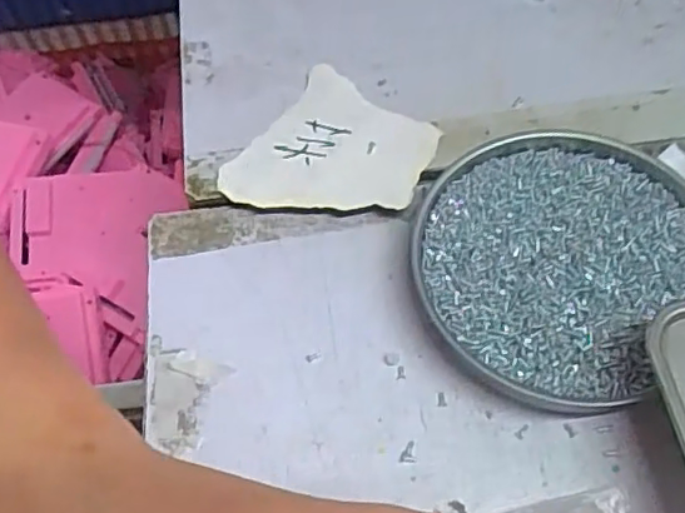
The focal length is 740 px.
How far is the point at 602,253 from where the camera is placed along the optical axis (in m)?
0.344

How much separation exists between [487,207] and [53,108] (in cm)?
76.5

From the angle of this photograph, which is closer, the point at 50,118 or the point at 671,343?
the point at 671,343

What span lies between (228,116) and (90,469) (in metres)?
0.256

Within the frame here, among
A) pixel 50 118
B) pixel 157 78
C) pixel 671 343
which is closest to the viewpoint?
pixel 671 343

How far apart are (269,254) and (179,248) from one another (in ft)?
0.146

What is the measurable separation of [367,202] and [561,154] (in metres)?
0.099

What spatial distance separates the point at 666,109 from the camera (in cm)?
39.0

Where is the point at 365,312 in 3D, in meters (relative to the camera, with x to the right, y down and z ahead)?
(0.010, 0.026, 0.342)

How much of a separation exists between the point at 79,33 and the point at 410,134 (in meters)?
1.018

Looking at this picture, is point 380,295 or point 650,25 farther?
point 650,25

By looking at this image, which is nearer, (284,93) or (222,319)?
(222,319)

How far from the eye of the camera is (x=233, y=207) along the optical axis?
375 millimetres

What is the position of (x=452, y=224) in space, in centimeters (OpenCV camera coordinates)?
(5.2, -1.5, 34.8)

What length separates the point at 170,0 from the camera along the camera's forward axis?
121.6cm

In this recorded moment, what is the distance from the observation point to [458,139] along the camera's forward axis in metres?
0.387

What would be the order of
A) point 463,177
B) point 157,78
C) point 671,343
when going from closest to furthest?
point 671,343 < point 463,177 < point 157,78

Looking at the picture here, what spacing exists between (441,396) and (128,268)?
0.498m

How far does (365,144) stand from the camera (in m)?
0.385

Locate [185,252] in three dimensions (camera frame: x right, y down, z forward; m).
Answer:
(-0.077, -0.002, 0.367)

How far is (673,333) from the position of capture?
0.946ft

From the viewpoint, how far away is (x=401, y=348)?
1.091 ft

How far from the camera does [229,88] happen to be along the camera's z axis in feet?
1.350
